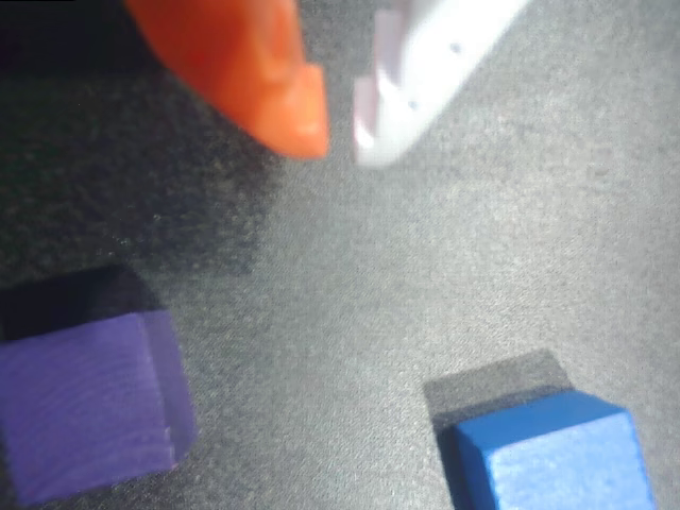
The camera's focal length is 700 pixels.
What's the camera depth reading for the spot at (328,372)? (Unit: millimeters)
roughly 151 mm
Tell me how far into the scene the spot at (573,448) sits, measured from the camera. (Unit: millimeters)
roughly 133 mm
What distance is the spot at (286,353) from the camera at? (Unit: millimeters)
roughly 150 mm
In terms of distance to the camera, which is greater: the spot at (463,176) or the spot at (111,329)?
the spot at (463,176)
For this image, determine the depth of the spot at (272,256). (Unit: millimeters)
roughly 151 mm
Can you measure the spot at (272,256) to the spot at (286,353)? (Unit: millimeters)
roughly 21 mm
